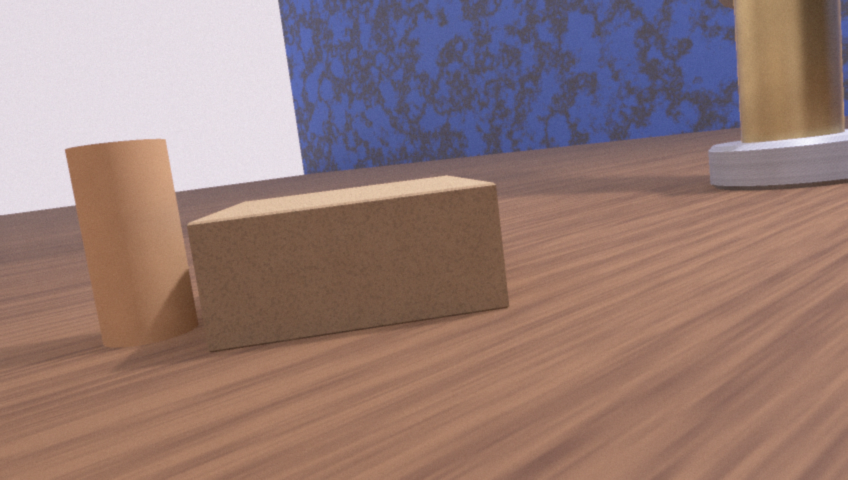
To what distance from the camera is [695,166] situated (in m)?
0.804

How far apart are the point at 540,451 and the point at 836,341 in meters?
0.091

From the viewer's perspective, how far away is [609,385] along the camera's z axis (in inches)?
5.99

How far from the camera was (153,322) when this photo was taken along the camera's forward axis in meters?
0.248

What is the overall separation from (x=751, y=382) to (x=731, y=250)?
0.515 feet

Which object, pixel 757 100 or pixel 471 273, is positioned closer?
pixel 471 273

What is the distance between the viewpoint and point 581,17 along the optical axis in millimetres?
3007

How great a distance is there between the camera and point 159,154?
0.251 meters

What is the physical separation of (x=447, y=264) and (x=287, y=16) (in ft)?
17.061

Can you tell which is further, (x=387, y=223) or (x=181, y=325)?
(x=181, y=325)

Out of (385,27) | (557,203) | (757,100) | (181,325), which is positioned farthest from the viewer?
(385,27)

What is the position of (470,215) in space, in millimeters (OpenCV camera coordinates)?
(17, -9, 228)

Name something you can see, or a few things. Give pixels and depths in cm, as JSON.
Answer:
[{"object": "box", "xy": [348, 260], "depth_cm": 22.5}]

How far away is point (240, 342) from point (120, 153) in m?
0.085

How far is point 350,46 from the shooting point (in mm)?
4444

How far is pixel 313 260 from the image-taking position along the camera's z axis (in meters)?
0.224

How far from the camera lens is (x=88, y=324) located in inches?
11.81

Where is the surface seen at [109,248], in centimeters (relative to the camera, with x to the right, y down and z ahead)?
(-11.9, 0.3, 24.2)
